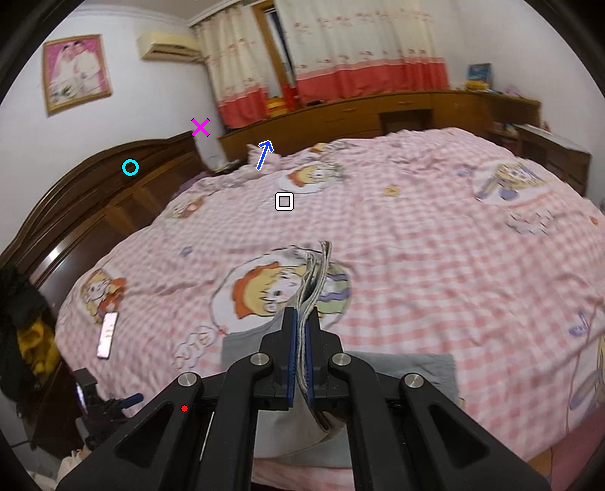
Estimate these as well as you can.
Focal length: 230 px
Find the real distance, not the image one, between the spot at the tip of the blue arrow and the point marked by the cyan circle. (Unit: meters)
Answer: 1.42m.
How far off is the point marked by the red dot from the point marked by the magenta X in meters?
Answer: 2.51m.
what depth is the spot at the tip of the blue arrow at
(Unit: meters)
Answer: 2.19m.
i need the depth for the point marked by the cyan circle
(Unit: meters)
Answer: 1.15m.
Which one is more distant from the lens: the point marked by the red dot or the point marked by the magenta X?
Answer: The point marked by the magenta X.
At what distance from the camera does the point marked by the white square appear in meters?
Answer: 0.77m.
